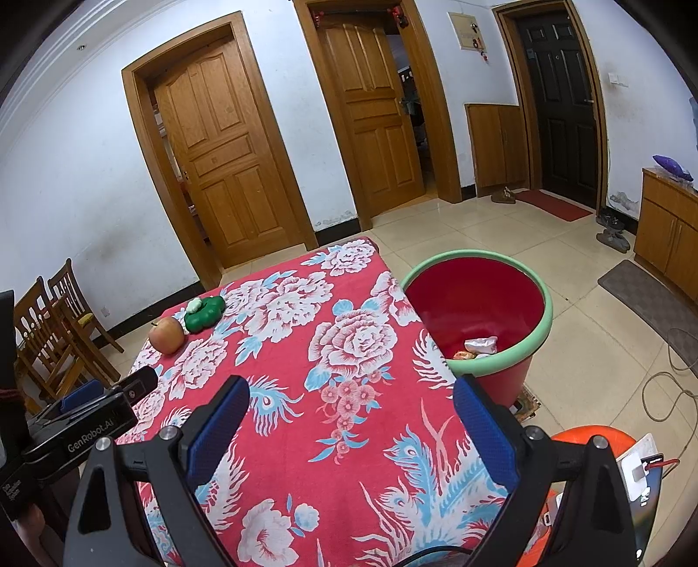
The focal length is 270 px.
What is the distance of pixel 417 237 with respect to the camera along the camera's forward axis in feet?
5.802

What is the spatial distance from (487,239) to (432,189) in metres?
1.280

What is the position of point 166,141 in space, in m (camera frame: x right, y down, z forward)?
(-1.549, -1.363, 1.548)

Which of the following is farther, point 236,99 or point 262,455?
point 236,99

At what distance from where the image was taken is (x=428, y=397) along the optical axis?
0.240 metres

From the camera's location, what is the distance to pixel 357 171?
71.70 inches

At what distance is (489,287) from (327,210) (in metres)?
1.676

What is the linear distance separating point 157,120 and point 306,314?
95.72 inches

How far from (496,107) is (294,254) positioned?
7.425ft

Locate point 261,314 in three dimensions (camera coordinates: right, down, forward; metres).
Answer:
(-0.150, 0.019, 0.436)

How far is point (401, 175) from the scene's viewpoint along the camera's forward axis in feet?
7.490

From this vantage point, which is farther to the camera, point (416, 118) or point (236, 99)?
point (416, 118)

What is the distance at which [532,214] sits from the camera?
66.04 inches

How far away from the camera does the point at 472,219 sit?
5.974 feet

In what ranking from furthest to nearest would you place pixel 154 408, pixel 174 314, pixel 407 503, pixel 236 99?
pixel 236 99 > pixel 174 314 > pixel 154 408 > pixel 407 503

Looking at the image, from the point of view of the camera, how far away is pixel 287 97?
1.390 metres

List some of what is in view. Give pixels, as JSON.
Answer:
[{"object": "floor mat", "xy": [649, 296]}, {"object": "loose cable", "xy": [663, 384]}, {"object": "low cabinet", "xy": [667, 231]}]

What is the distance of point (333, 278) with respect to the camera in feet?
1.556
